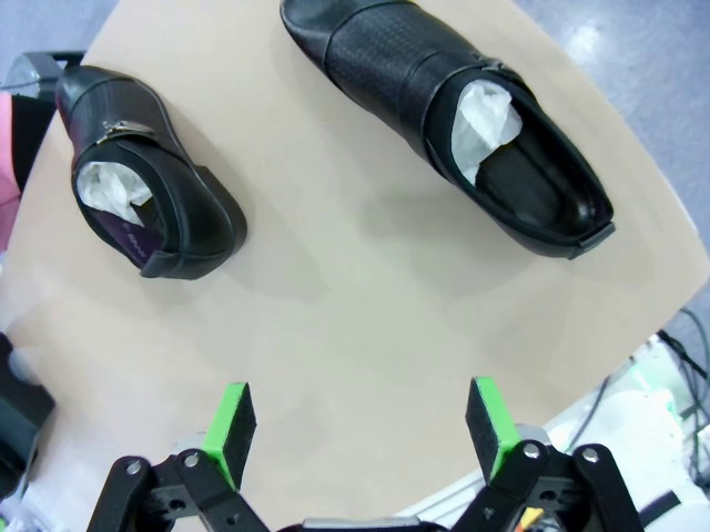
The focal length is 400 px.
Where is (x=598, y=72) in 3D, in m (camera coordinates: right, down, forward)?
(0.738, -0.612, 0.958)

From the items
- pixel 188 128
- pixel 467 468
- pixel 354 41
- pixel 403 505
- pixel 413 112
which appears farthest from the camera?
pixel 403 505

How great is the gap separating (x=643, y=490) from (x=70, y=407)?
738 millimetres

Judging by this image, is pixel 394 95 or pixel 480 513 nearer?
pixel 480 513

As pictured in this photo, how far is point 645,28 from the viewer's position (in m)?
0.86

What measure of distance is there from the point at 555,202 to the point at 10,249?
0.64m

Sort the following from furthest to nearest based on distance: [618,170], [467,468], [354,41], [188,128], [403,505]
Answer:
1. [403,505]
2. [467,468]
3. [188,128]
4. [618,170]
5. [354,41]

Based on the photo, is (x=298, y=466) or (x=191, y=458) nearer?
(x=191, y=458)

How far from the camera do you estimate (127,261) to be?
1.218 ft

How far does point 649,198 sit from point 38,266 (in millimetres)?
666

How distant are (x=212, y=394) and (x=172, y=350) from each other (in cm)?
6.2

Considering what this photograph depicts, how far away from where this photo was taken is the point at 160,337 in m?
0.39

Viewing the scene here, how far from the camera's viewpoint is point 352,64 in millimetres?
236

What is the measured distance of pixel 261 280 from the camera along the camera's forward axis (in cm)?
34.5

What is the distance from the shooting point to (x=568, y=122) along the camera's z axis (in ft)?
0.85

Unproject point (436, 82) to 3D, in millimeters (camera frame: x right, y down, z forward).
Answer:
(42, -99, 189)

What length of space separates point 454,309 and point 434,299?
0.02 metres

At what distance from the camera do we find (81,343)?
0.42 metres

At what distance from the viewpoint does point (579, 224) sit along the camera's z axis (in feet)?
0.73

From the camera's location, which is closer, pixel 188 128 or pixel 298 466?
pixel 188 128

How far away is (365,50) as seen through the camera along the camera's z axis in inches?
8.96

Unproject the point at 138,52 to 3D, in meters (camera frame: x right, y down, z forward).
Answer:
(-0.209, -0.214, 0.308)

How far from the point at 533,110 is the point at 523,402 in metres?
0.25
